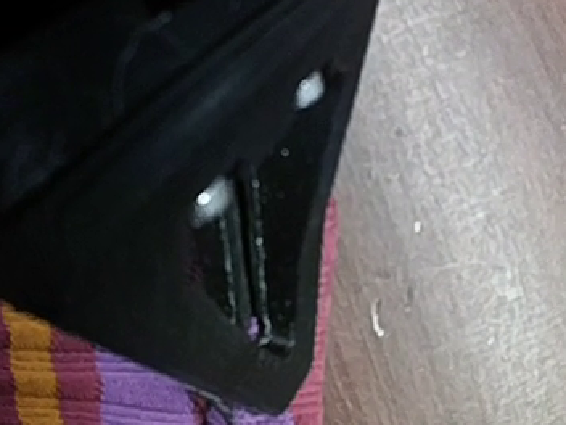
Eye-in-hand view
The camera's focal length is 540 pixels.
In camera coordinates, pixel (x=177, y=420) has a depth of 0.105 m.
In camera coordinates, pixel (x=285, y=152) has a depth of 0.082 m.
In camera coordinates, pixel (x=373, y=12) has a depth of 0.074 m.
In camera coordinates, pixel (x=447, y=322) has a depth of 0.118 m.
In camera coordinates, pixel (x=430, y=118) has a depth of 0.118 m.
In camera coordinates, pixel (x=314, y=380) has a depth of 0.110 m.
